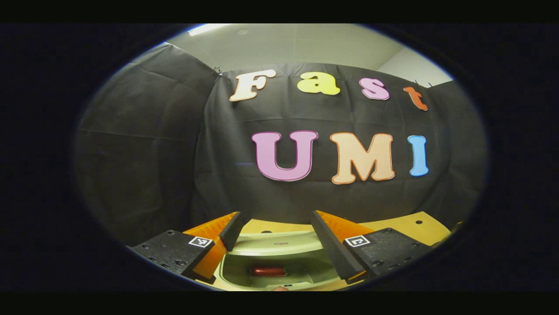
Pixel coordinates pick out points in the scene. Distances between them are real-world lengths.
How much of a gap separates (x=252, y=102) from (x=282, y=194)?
22.88 inches

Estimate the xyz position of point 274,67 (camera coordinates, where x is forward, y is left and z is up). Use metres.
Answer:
(0.700, 0.032, 0.669)

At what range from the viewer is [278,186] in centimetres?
67.6

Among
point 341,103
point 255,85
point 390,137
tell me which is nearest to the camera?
point 390,137

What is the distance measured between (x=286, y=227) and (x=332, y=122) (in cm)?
66.6

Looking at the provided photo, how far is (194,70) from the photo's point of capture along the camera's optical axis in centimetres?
55.3

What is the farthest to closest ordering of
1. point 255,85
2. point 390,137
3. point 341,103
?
point 255,85 > point 341,103 > point 390,137

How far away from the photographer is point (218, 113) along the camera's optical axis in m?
0.731

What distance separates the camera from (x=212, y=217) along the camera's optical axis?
2.326ft

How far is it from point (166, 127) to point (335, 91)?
868 mm

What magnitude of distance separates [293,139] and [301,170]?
0.553ft

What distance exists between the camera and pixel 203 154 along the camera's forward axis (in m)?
0.708

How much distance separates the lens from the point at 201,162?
70.2 cm

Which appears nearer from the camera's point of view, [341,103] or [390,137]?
[390,137]

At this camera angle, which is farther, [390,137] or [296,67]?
[296,67]

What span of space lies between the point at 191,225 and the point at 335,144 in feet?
3.030

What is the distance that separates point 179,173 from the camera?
0.557m

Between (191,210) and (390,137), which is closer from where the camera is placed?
(390,137)

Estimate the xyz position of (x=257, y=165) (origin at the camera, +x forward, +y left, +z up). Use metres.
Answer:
(0.685, 0.108, -0.035)

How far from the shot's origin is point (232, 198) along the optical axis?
2.379ft

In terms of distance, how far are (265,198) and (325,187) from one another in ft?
1.030

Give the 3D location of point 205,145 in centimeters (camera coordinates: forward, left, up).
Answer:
(71.3, 43.1, 8.6)

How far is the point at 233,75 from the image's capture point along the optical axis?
76.8 cm
